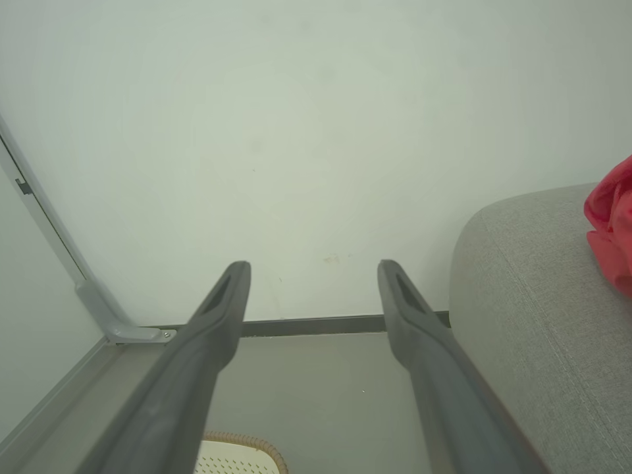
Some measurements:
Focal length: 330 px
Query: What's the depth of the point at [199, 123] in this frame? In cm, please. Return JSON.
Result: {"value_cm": 61.9}
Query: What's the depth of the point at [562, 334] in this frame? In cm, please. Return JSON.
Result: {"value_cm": 25.9}
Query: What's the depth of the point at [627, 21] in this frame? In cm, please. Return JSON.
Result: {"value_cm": 42.2}
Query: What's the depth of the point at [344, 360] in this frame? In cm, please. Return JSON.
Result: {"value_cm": 71.1}
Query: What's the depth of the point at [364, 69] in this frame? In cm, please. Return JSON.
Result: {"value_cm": 52.4}
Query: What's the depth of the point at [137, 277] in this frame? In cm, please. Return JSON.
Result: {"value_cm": 83.2}
